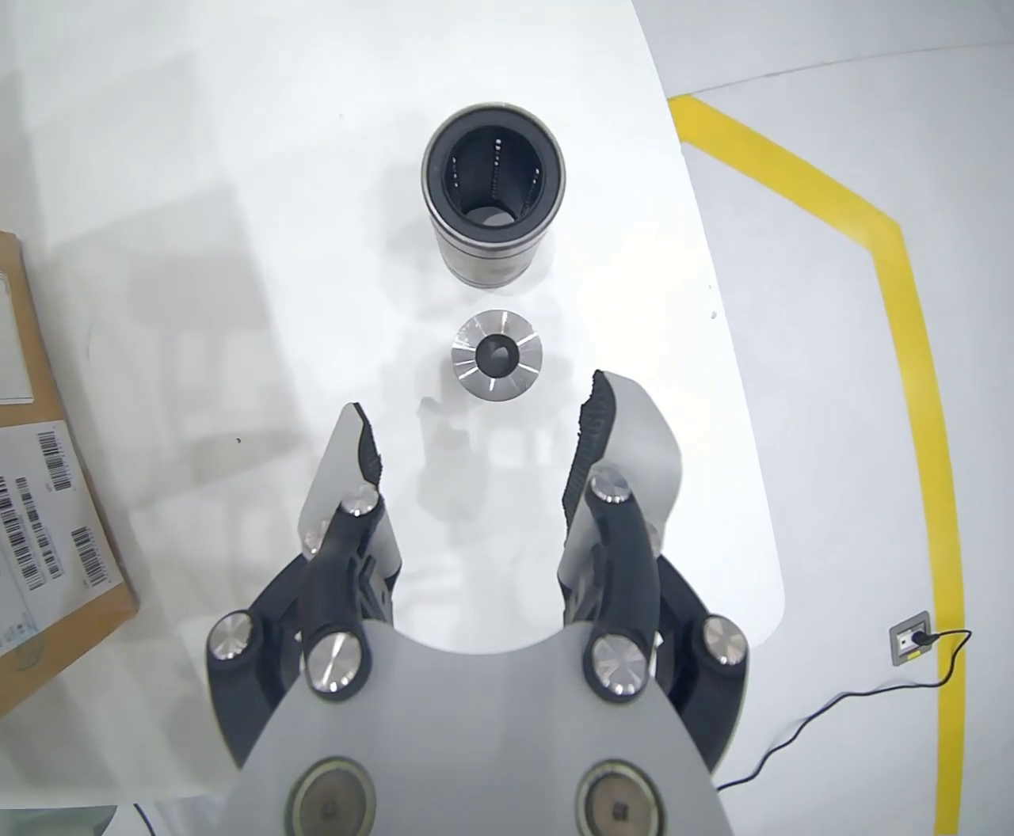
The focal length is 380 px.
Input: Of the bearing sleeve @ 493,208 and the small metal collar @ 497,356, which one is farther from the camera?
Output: bearing sleeve
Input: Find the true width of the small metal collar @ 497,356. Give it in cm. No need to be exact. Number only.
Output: 4
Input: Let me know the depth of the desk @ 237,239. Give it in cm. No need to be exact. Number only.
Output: 20
